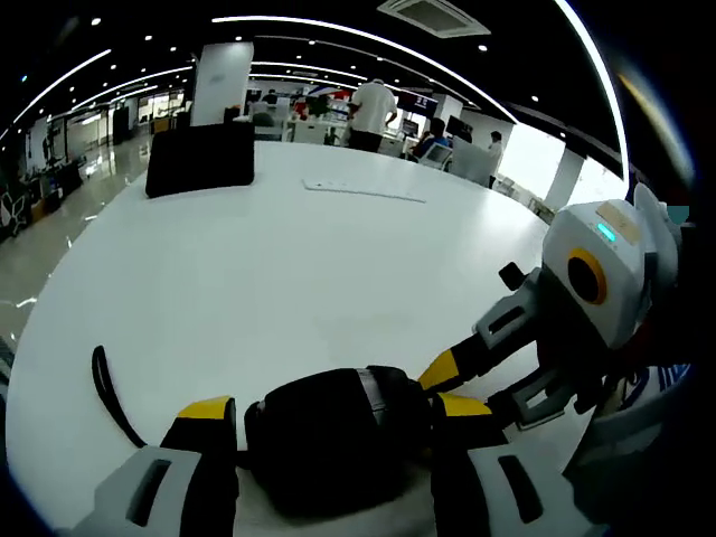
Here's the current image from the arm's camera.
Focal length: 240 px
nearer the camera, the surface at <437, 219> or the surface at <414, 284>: the surface at <414, 284>
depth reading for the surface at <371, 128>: 2410 millimeters
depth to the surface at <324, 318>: 210 millimeters
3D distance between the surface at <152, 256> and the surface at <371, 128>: 2913 millimeters
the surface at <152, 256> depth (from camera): 224 millimeters
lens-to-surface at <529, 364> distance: 198 millimeters
